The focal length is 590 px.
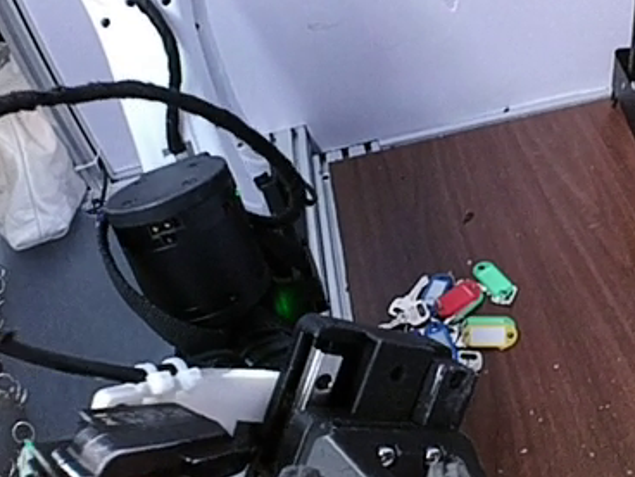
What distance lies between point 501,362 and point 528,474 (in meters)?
0.106

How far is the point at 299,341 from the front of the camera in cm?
18.9

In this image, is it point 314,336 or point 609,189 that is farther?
point 609,189

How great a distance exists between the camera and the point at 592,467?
0.405 metres

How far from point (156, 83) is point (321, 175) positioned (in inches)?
17.24

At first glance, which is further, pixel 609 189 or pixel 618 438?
pixel 609 189

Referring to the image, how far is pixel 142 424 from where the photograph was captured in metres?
0.141

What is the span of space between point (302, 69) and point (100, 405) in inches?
24.13

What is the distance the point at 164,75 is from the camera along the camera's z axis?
0.935 ft

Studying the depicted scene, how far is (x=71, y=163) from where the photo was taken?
2.381 feet

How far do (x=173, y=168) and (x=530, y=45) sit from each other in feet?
1.960

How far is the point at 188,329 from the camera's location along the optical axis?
24.4cm

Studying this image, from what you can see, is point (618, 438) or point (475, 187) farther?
point (475, 187)

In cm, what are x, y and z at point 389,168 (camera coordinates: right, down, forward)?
(8.4, -8.2, 68.0)

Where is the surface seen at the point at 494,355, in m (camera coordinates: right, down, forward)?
(0.154, 0.105, 0.495)

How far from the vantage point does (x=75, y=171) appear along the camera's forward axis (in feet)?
2.410

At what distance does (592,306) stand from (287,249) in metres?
0.331

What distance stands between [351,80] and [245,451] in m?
0.608

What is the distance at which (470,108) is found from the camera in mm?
763

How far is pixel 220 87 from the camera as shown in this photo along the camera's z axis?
42.6 centimetres

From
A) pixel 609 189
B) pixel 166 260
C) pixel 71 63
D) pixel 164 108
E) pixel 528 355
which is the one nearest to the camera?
pixel 166 260

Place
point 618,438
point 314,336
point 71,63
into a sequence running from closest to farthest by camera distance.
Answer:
point 314,336, point 618,438, point 71,63

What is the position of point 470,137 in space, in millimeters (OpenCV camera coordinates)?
(183, -120, 680)
